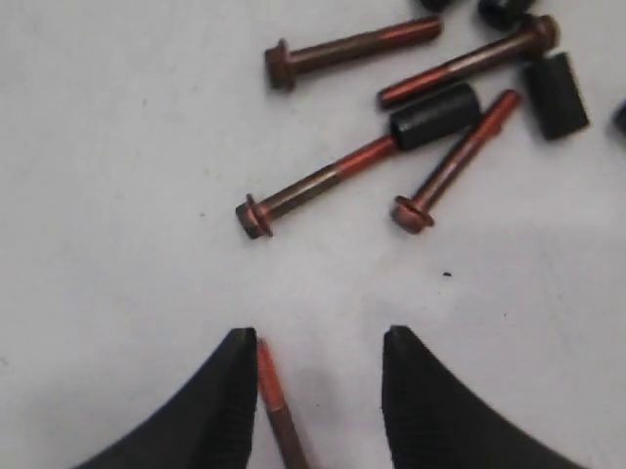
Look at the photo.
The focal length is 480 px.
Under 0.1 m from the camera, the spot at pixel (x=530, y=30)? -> no
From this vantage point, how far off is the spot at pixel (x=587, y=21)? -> 0.206 m
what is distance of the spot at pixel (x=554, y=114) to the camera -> 0.199 m
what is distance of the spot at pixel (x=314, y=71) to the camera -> 0.204 m
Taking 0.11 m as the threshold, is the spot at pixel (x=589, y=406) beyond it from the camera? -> yes
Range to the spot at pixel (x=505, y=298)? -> 0.222 m
